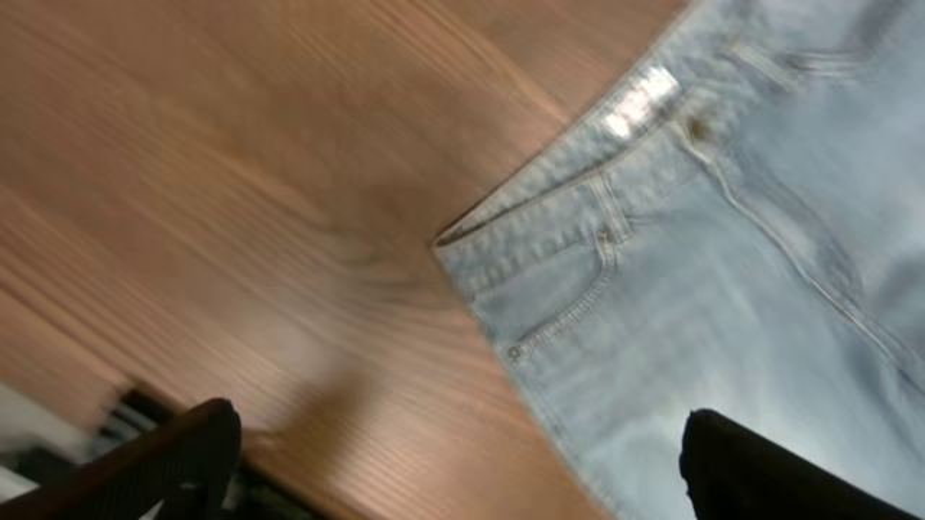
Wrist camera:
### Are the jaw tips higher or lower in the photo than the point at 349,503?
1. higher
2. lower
1

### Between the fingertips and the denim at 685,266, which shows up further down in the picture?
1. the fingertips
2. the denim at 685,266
1

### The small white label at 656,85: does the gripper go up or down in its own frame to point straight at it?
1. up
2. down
1

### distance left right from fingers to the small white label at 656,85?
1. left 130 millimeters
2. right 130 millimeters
2

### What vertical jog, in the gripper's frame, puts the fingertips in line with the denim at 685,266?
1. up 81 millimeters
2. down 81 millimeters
2

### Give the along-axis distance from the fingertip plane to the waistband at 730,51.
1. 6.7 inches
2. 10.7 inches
2

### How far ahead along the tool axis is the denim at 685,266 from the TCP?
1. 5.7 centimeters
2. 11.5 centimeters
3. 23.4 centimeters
3

